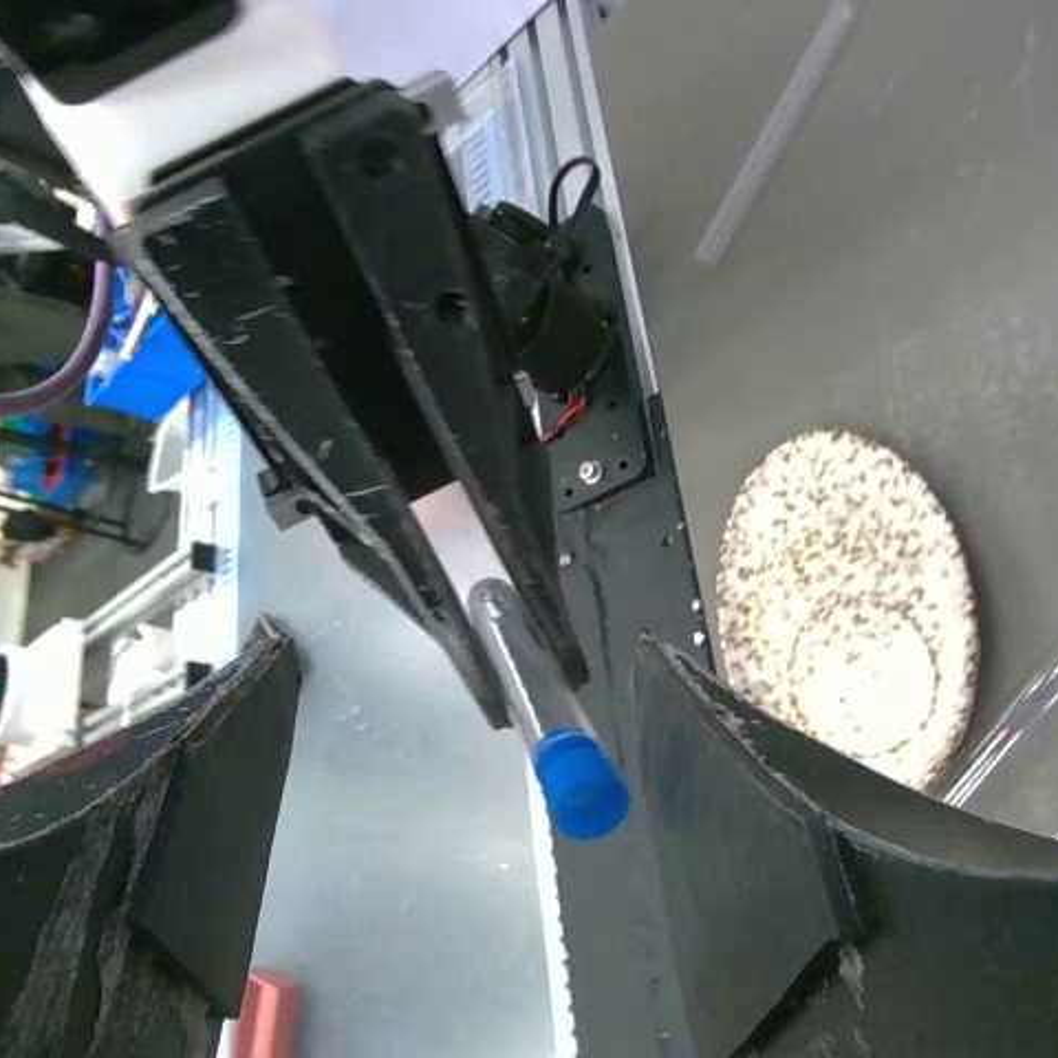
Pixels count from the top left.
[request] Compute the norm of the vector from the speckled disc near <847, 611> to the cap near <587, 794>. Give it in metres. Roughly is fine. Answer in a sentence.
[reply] As the crow flies, the speckled disc near <847, 611> to the cap near <587, 794> is 0.28 meters.
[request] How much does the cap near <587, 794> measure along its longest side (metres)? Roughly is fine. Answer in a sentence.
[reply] The length of the cap near <587, 794> is about 0.02 meters.
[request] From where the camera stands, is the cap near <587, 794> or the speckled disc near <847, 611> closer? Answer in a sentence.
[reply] Between the cap near <587, 794> and the speckled disc near <847, 611>, the one more in the foreground is the cap.
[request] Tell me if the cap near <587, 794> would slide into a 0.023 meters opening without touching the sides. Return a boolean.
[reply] true
